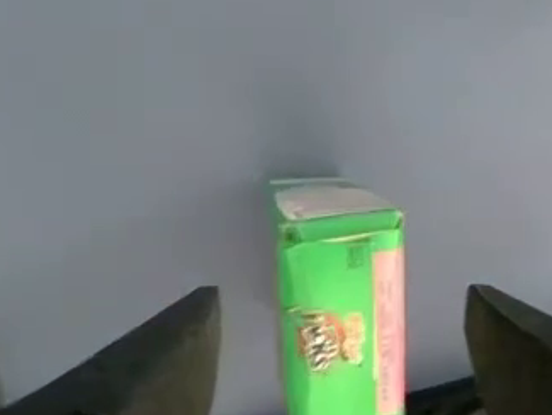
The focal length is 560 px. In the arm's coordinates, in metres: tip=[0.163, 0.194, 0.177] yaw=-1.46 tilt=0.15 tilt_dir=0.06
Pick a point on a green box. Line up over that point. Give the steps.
Green box: pixel (338, 225)
Going straight down, the gripper lands at: (332, 240)
Error right in the image ≈ 0.003 m
Error up in the image ≈ 0.005 m
Image right, in the arm's axes = (cos(yaw), sin(yaw)) = (cos(-1.46), sin(-1.46)) = (0.111, -0.994)
Image up, in the arm's axes = (-sin(yaw), cos(yaw)) = (0.994, 0.111)
Move = error right * image right + error up * image up = 0.003 * (0.111, -0.994) + 0.005 * (0.994, 0.111) = (0.005, -0.002) m
Target = tip + move = (0.163, 0.194) + (0.005, -0.002) = (0.168, 0.192) m
Distance to move = sqrt(0.005^2 + (-0.002)^2) = 0.005 m
Lined up before moving (within 0.02 m)? 0.005 < 0.02, so yes
